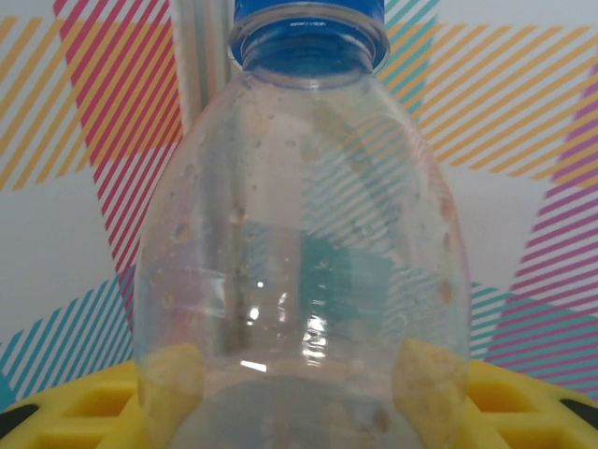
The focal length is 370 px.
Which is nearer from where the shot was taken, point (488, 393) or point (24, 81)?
point (488, 393)

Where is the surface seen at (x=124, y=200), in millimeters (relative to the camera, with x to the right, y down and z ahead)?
(-126, -19, 272)

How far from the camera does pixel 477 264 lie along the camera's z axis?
0.902 ft

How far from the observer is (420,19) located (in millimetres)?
230

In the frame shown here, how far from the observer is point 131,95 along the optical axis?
25.4cm

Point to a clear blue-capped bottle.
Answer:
[299, 235]

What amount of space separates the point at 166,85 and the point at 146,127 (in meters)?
0.037

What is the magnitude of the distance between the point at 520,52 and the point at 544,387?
0.701ft

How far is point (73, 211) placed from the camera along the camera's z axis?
0.238 meters

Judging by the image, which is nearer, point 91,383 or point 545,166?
point 91,383

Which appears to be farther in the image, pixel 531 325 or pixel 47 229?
pixel 531 325

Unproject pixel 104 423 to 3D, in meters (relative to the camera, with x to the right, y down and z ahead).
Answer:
(-0.036, 0.038, 0.069)

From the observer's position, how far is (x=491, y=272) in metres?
0.273

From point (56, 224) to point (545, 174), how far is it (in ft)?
1.022

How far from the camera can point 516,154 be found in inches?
9.24

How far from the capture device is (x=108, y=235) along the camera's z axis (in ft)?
0.875

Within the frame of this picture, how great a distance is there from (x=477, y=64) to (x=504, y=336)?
0.204 m

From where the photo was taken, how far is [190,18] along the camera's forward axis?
0.273 meters
